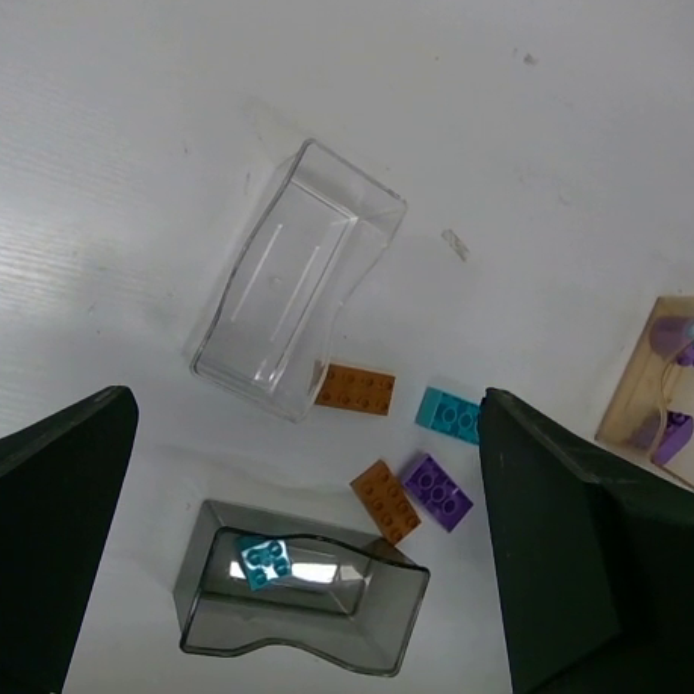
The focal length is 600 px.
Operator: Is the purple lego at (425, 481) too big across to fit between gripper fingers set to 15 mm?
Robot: yes
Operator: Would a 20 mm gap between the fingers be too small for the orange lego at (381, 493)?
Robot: yes
